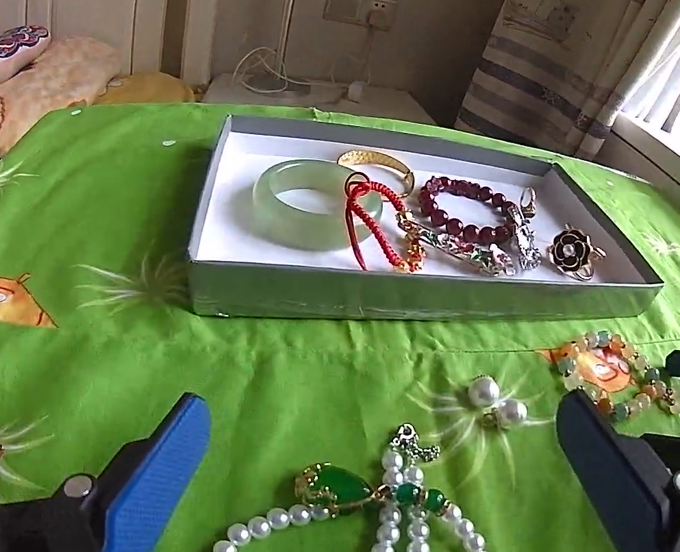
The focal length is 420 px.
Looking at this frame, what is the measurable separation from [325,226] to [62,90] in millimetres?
727

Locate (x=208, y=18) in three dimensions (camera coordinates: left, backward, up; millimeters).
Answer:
(318, -811, 590)

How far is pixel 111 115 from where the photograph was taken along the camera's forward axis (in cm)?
33.3

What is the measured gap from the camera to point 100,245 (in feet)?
0.68

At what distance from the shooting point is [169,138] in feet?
1.02

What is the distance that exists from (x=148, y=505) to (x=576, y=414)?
0.10 m

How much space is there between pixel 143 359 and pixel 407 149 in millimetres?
253

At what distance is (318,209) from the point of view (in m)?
0.27

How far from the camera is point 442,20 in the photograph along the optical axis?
3.057ft

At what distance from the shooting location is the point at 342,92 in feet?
3.03

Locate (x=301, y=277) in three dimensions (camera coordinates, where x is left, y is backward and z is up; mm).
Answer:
(16, -176, 0)

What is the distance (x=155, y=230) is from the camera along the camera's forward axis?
0.22m

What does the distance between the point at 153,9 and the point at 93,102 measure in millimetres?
287

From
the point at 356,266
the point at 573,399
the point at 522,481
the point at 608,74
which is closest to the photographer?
the point at 573,399

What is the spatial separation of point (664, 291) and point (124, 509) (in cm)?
38.3

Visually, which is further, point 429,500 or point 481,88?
point 481,88

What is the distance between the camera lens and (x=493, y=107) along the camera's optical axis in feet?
2.57

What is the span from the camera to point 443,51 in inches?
38.99

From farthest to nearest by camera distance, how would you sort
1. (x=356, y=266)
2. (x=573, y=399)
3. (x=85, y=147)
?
1. (x=85, y=147)
2. (x=356, y=266)
3. (x=573, y=399)

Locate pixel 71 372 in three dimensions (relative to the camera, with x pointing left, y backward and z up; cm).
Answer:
(11.3, -14.7, -3.9)

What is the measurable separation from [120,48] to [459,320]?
40.51 inches

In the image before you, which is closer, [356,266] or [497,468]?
[497,468]

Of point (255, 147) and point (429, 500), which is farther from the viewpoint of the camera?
point (255, 147)
